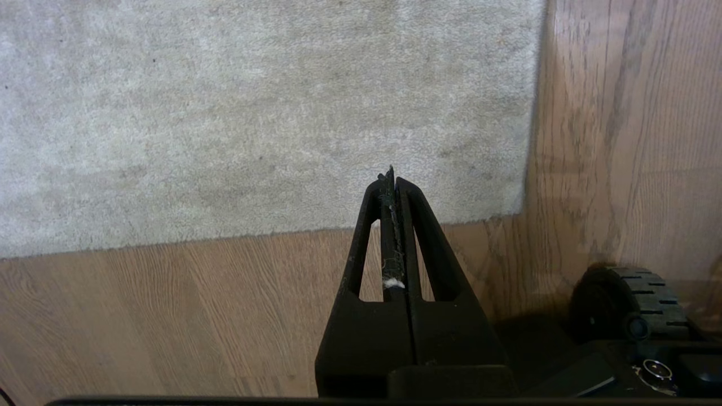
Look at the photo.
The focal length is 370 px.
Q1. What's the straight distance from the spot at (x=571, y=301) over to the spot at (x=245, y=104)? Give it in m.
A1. 0.545

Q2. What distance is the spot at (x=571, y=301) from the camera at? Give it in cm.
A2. 55.7

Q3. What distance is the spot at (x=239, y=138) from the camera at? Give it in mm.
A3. 459

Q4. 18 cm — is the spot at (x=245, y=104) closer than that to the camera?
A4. no

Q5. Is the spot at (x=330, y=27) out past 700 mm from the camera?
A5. no

